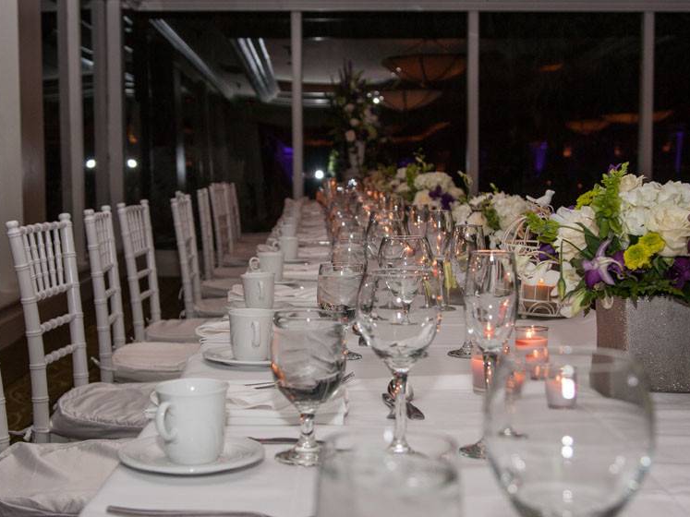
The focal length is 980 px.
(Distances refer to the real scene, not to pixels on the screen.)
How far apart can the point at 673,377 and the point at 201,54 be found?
807 centimetres

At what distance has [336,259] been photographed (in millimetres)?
2010

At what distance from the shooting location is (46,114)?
6.66m

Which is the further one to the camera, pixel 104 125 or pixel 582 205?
pixel 104 125

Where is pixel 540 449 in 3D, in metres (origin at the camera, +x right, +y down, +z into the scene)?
(0.14, 0.13, 0.69)

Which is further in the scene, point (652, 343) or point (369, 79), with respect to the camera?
point (369, 79)

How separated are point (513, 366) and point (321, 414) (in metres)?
0.68

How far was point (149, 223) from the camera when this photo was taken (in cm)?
396

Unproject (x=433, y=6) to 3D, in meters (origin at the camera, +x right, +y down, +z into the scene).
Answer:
(0.78, -2.23, 8.66)

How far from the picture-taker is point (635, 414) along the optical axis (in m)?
0.67

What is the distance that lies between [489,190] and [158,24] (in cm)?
336

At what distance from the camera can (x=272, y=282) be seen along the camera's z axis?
2.20 m

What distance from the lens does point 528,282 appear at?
1.94 m

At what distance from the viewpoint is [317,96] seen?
29.6 feet

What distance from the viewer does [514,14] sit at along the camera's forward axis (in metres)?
8.81

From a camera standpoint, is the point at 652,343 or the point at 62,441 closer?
the point at 652,343

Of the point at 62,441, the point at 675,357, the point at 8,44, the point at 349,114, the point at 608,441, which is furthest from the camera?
the point at 349,114

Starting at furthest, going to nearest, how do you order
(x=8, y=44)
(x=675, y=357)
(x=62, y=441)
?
1. (x=8, y=44)
2. (x=62, y=441)
3. (x=675, y=357)

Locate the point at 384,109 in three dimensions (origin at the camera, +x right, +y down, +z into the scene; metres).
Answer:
(0.37, -1.40, 9.18)

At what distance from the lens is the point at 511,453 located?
0.68 meters

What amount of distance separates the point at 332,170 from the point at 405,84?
107 cm

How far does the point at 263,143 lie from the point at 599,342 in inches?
307

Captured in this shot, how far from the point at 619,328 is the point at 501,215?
101cm
